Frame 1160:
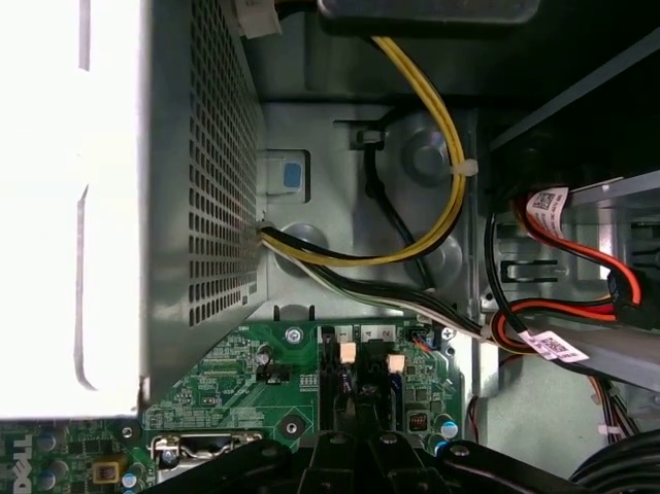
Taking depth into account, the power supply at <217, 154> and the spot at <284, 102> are 12.5 centimetres apart.
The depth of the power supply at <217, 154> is 9.3 centimetres.
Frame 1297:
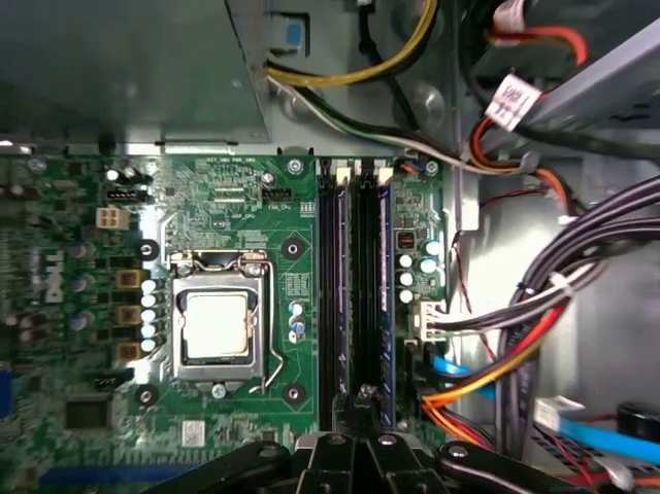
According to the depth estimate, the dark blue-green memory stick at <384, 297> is 19.8 centimetres from the camera.
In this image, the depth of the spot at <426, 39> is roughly 17.0 centimetres.
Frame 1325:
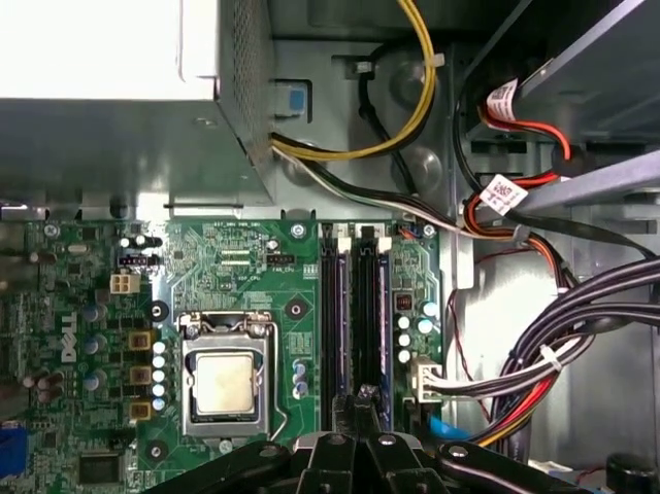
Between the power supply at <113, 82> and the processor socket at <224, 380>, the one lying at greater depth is the processor socket.
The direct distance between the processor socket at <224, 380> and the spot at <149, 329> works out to 4.9 centimetres.
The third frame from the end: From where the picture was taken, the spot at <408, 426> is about 18.5 centimetres away.
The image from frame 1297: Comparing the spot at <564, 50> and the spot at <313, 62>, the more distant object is the spot at <313, 62>.
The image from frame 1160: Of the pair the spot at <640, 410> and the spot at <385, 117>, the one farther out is the spot at <385, 117>.
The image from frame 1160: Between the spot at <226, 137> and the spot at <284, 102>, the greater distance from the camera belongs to the spot at <284, 102>.
